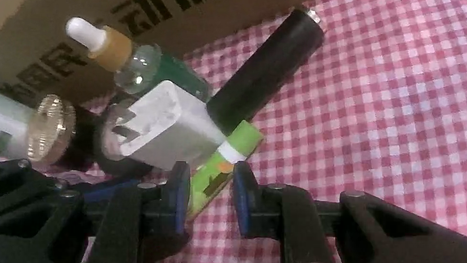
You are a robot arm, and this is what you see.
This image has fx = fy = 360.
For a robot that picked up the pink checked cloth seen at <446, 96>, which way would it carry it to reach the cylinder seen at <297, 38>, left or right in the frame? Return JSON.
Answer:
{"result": "left"}
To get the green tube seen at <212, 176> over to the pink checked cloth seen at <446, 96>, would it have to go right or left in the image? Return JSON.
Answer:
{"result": "right"}
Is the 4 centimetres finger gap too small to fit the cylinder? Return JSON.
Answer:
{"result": false}
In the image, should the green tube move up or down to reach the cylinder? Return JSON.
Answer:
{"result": "up"}
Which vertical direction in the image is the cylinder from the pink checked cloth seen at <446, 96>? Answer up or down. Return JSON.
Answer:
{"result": "up"}
